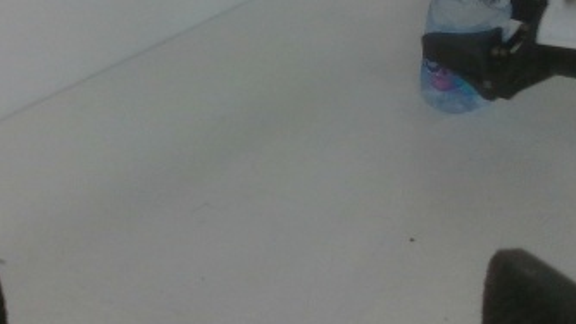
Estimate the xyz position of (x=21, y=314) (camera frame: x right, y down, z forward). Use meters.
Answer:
(-0.182, 0.105, 0.529)

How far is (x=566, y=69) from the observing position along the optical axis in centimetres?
56.2

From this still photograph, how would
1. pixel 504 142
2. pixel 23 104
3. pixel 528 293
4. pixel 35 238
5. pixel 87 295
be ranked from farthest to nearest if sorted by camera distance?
pixel 23 104 → pixel 504 142 → pixel 35 238 → pixel 87 295 → pixel 528 293

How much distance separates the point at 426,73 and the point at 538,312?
1.863 feet

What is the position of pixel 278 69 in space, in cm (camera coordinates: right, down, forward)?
(-0.9, -8.7, 73.3)

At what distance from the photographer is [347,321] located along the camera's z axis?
516mm

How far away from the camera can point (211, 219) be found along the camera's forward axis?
592 mm

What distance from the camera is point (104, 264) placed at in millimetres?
561

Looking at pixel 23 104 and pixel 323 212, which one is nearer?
pixel 323 212

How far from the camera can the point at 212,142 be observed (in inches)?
26.07

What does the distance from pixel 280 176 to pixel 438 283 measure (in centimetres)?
15.3

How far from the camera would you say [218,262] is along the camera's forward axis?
558 millimetres

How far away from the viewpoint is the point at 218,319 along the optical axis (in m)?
0.520

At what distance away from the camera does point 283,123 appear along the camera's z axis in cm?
67.3

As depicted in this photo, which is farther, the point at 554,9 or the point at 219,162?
the point at 219,162

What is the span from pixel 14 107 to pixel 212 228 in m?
0.251

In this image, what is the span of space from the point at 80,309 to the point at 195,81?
0.267 m

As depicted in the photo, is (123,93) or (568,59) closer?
(568,59)

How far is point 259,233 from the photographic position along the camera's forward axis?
57.8 centimetres

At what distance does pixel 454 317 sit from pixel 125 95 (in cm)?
36.2

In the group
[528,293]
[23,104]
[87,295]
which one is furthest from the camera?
[23,104]

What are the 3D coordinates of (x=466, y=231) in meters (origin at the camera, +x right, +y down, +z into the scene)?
(0.125, 0.049, 0.571)

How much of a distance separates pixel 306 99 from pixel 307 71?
0.041 m
